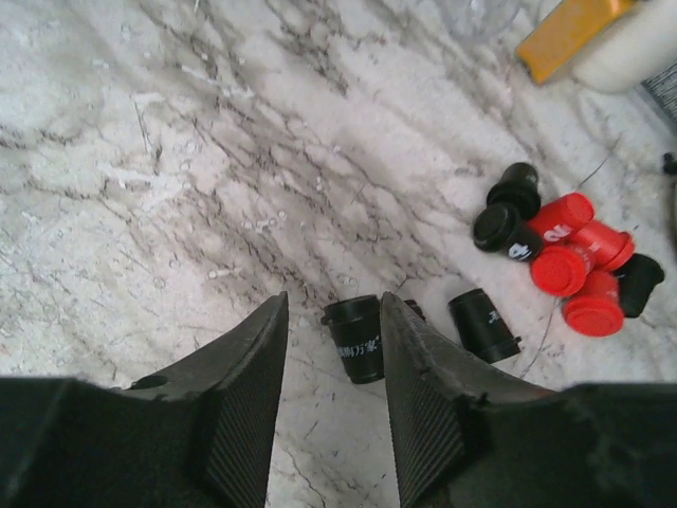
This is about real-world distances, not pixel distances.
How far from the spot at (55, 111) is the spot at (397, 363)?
Roughly 0.230 m.

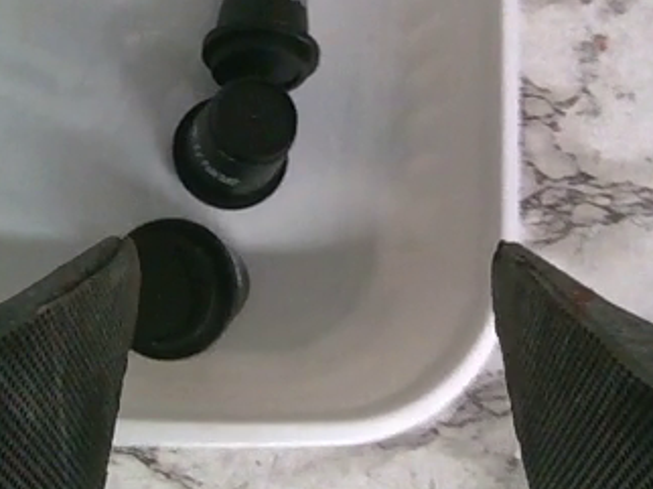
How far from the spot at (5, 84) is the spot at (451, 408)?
Roughly 0.177 m.

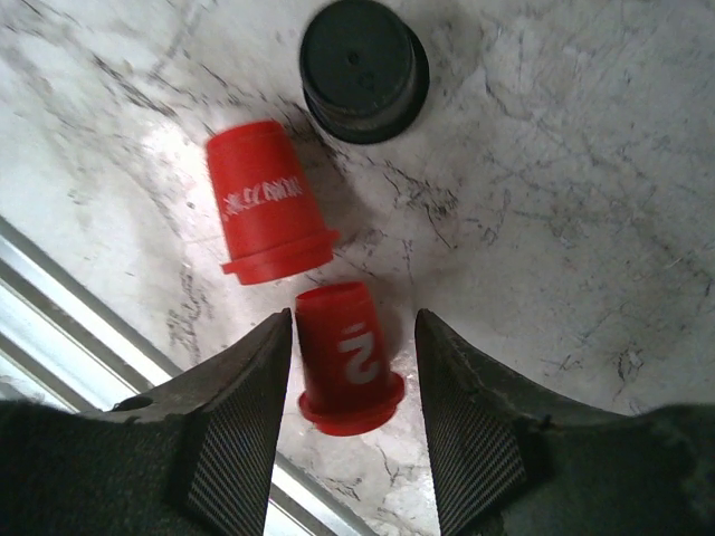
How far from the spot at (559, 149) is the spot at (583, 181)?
Roughly 0.013 m.

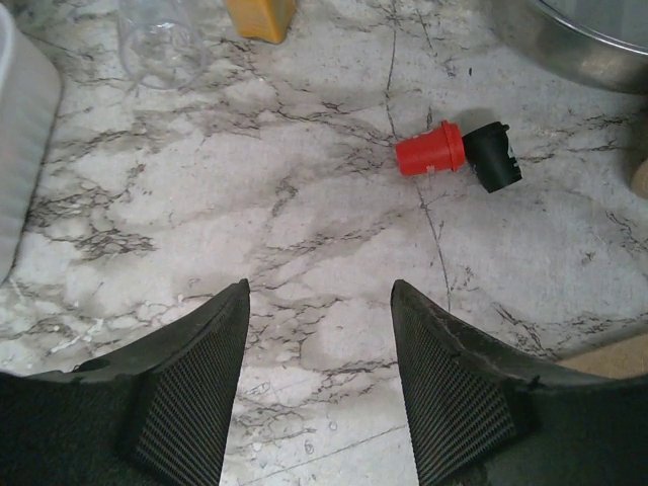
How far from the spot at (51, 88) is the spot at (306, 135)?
Roughly 0.221 m.

